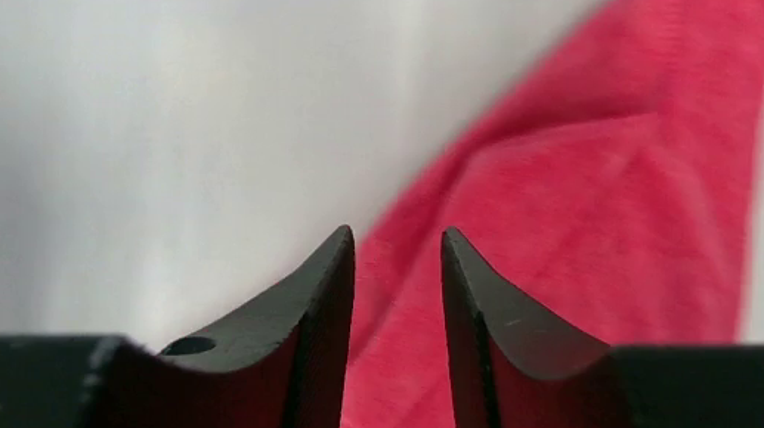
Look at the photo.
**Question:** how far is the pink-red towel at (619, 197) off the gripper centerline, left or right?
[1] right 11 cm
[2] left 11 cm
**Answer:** 1

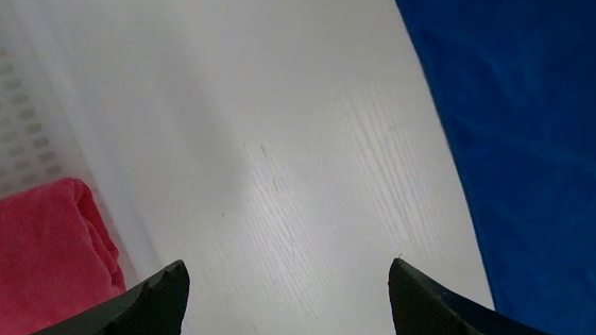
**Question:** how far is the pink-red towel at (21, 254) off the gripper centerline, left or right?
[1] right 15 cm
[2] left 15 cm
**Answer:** 2

